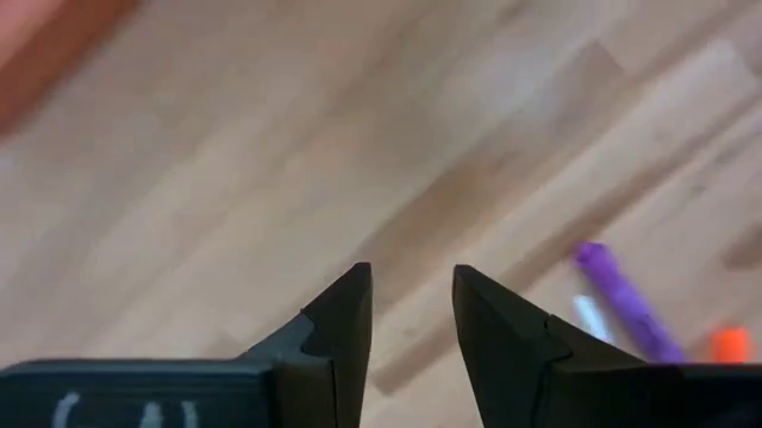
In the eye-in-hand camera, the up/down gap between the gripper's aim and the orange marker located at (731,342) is 9 centimeters down.
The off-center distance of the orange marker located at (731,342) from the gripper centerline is 20 centimeters right.
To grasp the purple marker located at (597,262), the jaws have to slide right.
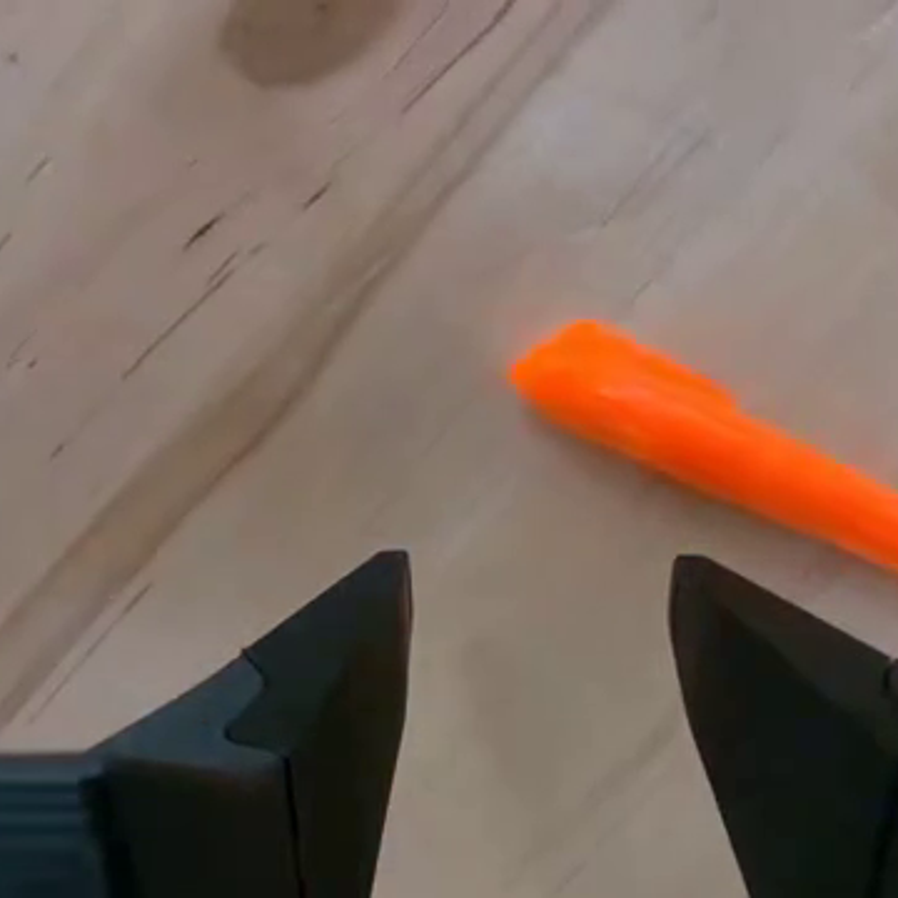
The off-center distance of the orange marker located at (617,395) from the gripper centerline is 1 centimeter right.
